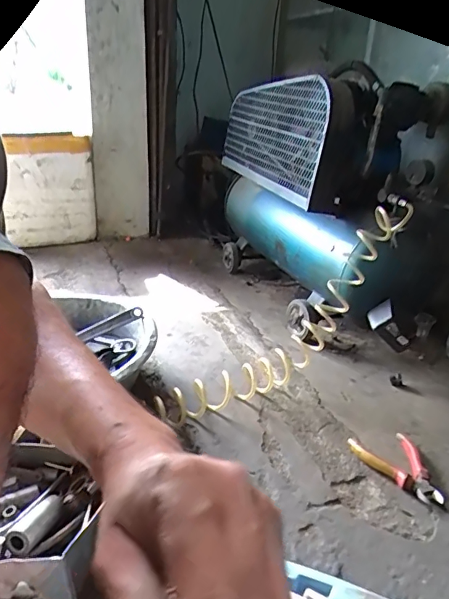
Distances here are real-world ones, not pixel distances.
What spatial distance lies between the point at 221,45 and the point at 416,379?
1.49 meters

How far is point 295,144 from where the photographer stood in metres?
1.14

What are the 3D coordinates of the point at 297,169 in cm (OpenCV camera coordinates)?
(17.6, -31.2, 114.5)

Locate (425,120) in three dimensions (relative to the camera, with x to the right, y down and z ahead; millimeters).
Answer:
(438, -391, 1038)

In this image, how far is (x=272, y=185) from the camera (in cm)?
128.4

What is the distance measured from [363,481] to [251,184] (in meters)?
0.94

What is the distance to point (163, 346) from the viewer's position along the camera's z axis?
1.14 meters

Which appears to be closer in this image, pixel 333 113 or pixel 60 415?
pixel 60 415

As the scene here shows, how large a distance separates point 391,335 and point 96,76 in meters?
1.29

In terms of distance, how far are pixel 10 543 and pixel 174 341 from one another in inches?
24.54

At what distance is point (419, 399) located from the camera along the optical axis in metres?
1.05

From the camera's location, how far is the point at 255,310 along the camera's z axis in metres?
1.39

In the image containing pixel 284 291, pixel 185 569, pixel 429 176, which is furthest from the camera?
pixel 284 291

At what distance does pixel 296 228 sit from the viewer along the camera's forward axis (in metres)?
1.29

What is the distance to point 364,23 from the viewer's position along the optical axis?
135.5cm

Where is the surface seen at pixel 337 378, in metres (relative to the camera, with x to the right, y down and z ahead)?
(0.262, 0.184, 1.108)

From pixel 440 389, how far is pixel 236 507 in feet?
3.32

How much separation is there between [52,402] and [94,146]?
1.53 m

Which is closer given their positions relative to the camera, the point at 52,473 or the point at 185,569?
the point at 185,569

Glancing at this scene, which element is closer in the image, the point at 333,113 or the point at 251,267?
the point at 333,113

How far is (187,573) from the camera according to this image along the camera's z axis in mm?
183

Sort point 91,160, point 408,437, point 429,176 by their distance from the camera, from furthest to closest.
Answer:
point 91,160, point 429,176, point 408,437

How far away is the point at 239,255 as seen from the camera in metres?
1.60
